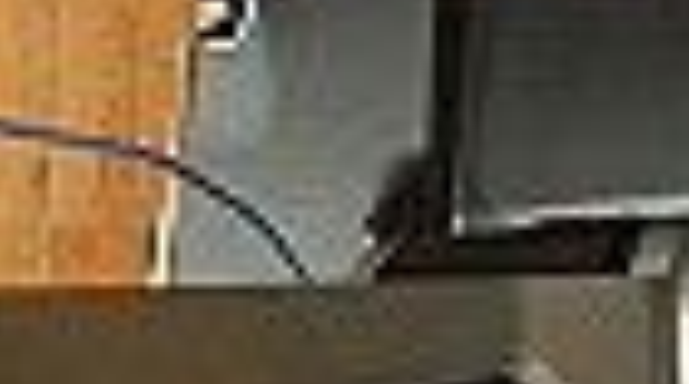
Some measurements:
the spot at x=319, y=54/the spot at x=664, y=329 closer to camera: The spot at x=664, y=329.
the spot at x=585, y=379 to the spot at x=388, y=379 dist: 95mm.
range to the spot at x=388, y=379: 228mm.
